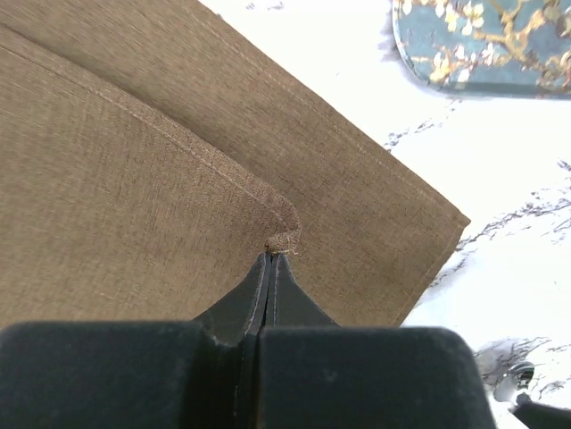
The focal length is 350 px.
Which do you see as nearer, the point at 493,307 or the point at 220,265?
the point at 220,265

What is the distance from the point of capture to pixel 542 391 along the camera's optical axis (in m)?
0.306

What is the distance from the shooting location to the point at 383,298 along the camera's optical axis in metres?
0.256

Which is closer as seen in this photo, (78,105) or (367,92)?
(78,105)

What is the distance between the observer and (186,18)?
7.62 inches

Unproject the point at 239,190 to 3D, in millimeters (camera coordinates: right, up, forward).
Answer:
(-29, 17, 209)

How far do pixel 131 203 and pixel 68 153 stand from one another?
0.044 meters

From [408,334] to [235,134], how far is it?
0.637 ft

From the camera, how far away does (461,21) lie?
0.218 meters

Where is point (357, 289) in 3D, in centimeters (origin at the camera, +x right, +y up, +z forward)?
(5.0, -5.0, 25.0)

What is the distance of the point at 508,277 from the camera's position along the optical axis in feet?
0.897

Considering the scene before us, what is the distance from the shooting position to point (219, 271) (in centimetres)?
22.3

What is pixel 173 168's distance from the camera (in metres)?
0.203

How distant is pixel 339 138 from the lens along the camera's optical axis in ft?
0.735

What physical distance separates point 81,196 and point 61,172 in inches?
0.67

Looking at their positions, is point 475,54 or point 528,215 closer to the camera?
point 475,54

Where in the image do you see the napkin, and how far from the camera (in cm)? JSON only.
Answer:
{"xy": [161, 170], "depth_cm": 20.3}
